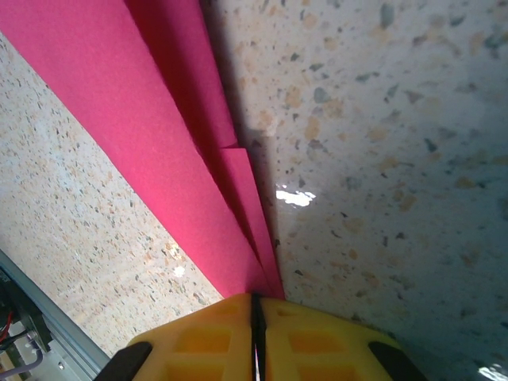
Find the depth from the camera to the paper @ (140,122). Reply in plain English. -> 8.7 centimetres from the camera.
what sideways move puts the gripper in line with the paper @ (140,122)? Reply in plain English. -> From here, 3.4 centimetres to the left.
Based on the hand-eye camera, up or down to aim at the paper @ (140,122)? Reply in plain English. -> Looks like up.
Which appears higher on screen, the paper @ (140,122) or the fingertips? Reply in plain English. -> The paper @ (140,122) is higher in the photo.
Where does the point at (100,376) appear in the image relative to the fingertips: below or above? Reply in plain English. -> In the image, the point at (100,376) is below the fingertips.
